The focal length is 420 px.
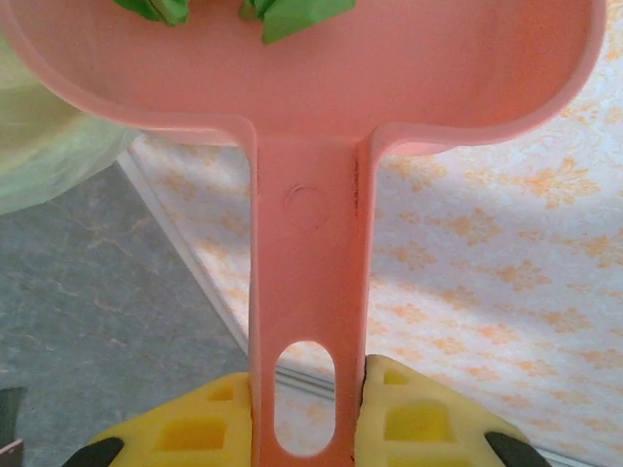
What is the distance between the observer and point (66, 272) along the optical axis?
45.0 cm

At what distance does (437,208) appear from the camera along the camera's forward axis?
433mm

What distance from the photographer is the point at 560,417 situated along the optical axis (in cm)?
71.6

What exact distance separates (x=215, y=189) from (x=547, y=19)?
467mm

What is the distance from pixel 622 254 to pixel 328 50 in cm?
40.5

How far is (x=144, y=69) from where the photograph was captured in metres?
0.118

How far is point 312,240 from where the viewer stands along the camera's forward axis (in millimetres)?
88

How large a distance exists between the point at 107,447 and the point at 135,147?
51.0 cm

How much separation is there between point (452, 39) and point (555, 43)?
2.8 centimetres

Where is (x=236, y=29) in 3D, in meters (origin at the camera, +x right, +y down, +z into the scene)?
(-0.022, -0.060, 0.120)

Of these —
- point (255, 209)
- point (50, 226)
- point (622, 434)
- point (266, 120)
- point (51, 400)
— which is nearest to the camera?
point (255, 209)

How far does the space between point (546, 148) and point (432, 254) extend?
0.187 meters

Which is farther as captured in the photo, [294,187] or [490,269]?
[490,269]

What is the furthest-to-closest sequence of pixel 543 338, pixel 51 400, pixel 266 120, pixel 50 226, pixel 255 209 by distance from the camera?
pixel 543 338, pixel 51 400, pixel 50 226, pixel 266 120, pixel 255 209

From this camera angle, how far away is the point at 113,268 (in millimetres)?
517

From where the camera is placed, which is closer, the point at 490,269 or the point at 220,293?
the point at 490,269

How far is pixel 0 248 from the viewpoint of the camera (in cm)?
37.9

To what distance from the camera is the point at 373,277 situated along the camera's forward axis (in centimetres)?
57.8

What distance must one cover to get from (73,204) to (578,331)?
60.8 centimetres

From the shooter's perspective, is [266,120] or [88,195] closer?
[266,120]

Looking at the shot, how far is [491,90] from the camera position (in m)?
0.120

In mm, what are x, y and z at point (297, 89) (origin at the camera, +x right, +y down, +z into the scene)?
(-4, -42, 120)

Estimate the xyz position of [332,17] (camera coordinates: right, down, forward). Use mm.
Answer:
(6, -60, 114)
